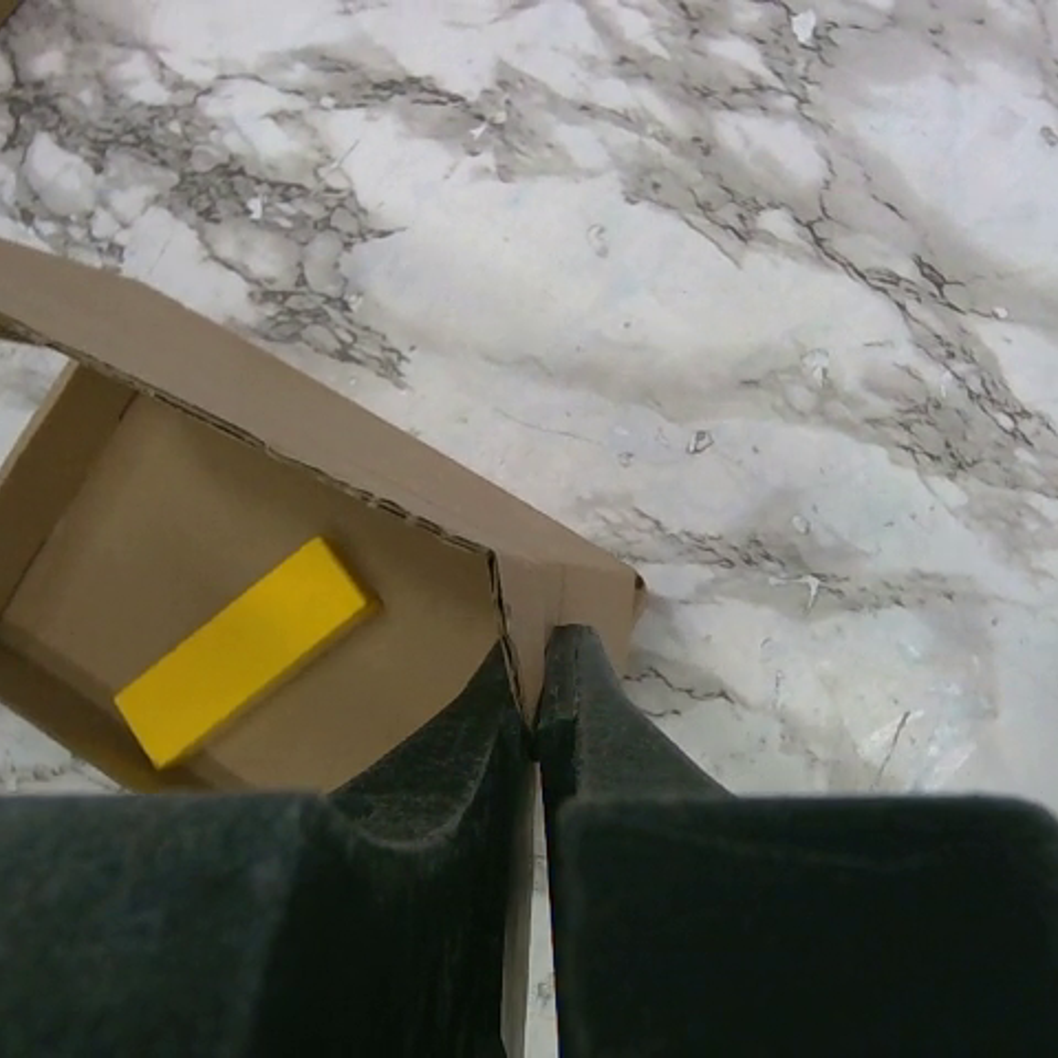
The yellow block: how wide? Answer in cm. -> 2.9
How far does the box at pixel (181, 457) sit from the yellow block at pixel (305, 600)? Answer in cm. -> 7.3
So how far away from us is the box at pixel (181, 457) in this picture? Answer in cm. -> 29.7
